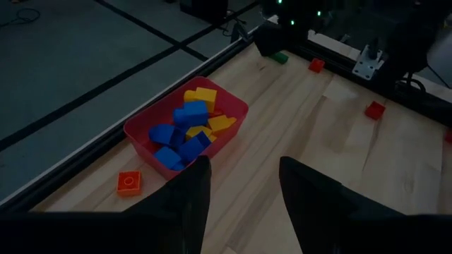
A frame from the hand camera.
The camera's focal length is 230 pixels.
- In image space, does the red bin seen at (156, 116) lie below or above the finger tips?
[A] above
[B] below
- A
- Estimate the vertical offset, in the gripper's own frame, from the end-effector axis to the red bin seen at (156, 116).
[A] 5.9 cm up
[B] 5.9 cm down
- B
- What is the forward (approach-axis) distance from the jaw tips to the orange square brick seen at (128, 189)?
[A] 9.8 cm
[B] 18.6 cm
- B
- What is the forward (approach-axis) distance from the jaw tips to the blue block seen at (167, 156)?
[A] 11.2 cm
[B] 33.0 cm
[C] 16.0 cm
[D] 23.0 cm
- D
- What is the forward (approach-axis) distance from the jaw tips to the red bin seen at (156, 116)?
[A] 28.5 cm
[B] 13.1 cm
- A
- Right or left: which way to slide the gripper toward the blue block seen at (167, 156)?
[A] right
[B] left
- B
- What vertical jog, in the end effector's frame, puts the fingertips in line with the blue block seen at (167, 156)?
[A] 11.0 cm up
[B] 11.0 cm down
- B
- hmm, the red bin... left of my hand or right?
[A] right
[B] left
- B
